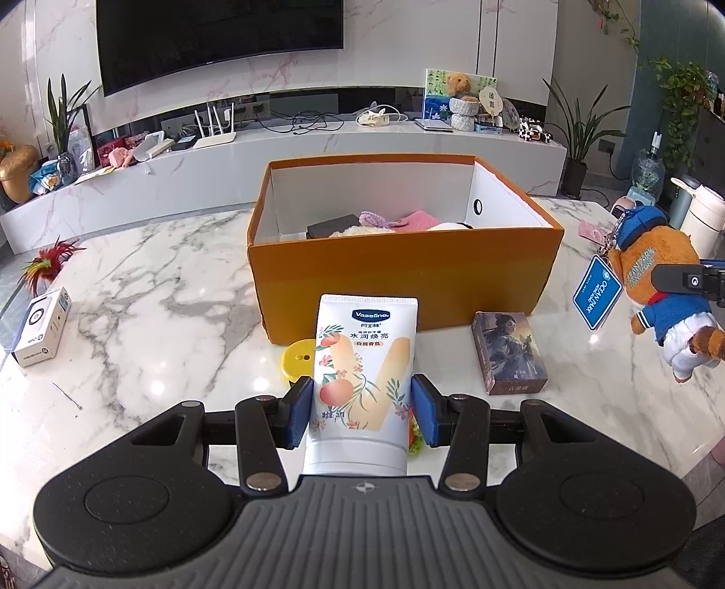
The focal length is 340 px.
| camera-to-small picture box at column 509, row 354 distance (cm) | 29.0 |
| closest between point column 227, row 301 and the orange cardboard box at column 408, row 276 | orange cardboard box at column 408, row 276 |
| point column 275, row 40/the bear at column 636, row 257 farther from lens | point column 275, row 40 |
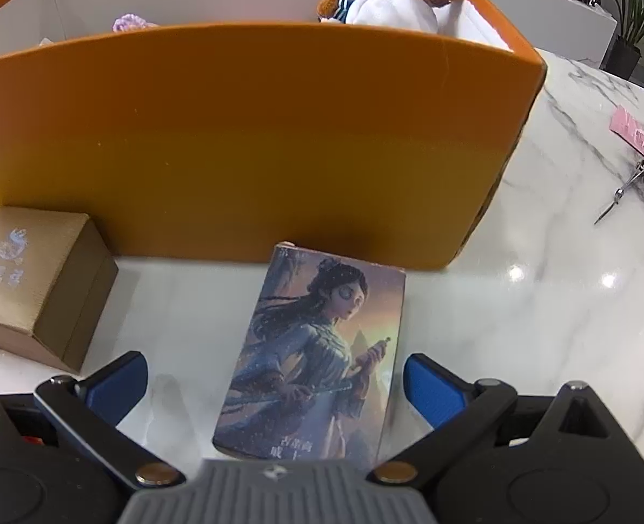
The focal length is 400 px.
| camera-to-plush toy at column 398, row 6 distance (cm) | 16.3 |
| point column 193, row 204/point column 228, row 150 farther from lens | point column 193, row 204 |
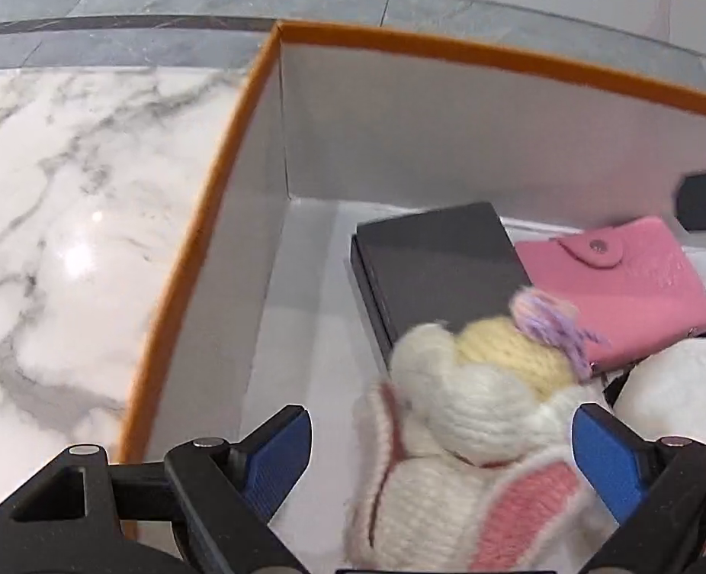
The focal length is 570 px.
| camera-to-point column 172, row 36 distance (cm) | 109.7 |
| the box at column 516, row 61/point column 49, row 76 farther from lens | point column 49, row 76 |
